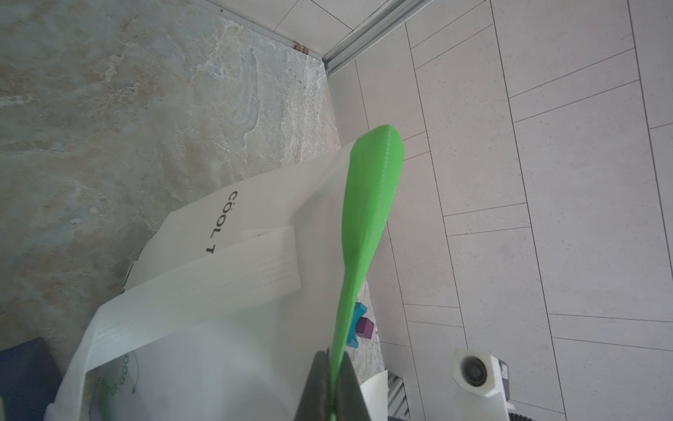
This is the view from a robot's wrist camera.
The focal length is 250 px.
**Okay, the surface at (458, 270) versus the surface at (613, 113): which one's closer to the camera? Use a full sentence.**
For the surface at (458, 270) versus the surface at (613, 113), closer to the camera is the surface at (613, 113).

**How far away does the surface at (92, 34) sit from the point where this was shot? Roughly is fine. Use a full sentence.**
The depth of the surface at (92, 34) is 25 cm.

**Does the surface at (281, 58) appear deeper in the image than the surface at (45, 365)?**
Yes

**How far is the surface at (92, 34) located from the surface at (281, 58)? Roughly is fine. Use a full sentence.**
Taking depth into account, the surface at (92, 34) and the surface at (281, 58) are 26 cm apart.

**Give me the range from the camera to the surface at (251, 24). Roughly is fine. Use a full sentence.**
The surface at (251, 24) lies at roughly 42 cm from the camera.

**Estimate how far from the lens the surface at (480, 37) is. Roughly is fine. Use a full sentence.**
The z-distance from the camera to the surface at (480, 37) is 41 cm.

